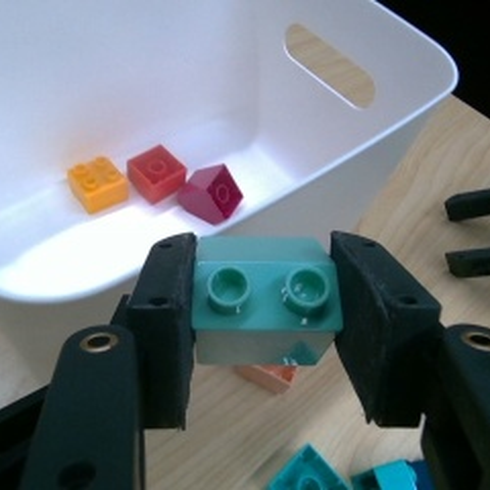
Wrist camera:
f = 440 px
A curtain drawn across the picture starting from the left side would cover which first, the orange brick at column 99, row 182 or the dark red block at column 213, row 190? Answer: the orange brick
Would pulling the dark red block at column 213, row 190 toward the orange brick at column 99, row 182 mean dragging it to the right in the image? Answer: no
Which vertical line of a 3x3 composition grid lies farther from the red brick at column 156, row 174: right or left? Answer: right
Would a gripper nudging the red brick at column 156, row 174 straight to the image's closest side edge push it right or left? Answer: left
